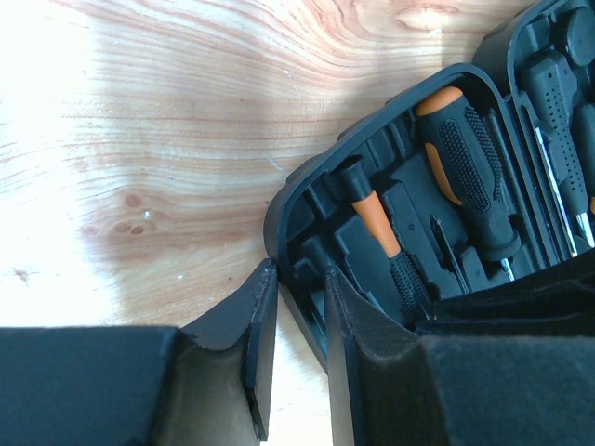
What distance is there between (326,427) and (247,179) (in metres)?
0.134

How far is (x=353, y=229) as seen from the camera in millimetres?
154

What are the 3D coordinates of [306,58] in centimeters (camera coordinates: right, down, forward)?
(0.1, -7.6, 16.4)

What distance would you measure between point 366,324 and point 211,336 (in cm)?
3.5

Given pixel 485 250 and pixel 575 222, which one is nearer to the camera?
pixel 485 250

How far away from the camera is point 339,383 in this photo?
76mm

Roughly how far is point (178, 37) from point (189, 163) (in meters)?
0.048

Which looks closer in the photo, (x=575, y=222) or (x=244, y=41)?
(x=244, y=41)

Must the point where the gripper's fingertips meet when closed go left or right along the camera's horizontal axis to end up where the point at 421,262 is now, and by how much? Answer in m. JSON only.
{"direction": "right", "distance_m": 0.057}

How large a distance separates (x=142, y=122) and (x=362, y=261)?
4.09 inches

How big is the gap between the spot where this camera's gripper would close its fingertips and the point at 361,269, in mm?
27

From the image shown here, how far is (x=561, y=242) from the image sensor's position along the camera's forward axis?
21.5 centimetres

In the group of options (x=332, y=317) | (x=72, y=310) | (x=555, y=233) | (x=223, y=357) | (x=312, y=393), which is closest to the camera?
(x=223, y=357)

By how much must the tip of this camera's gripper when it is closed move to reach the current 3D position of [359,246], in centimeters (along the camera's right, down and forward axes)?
(2.5, -1.0, 0.6)

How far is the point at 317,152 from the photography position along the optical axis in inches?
6.72

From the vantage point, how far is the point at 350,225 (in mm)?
153

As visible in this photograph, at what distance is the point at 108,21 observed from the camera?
128mm

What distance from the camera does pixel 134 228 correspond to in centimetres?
13.8

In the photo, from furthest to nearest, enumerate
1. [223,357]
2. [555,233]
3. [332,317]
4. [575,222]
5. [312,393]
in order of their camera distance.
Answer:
[575,222], [555,233], [312,393], [332,317], [223,357]

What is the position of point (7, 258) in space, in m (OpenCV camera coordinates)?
(-0.100, 0.011, 0.121)

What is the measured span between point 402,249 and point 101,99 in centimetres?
13.6

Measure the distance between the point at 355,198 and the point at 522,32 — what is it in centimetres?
16.1

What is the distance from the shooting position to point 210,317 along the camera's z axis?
0.087 m

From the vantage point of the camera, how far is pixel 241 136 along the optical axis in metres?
0.154

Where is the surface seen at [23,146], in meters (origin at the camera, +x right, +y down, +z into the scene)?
(-0.094, -0.027, 0.120)

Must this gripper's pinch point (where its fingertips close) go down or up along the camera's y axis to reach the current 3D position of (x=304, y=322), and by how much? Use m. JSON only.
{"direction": "down", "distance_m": 0.021}
